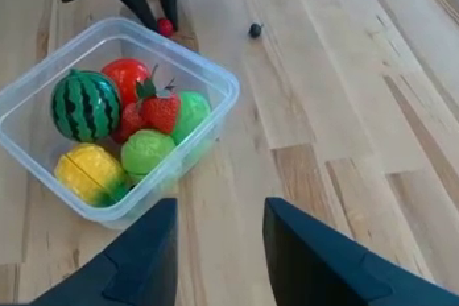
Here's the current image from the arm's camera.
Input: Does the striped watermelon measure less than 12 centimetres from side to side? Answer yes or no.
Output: Yes.
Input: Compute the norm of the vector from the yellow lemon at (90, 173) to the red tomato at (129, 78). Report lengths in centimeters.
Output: 9.5
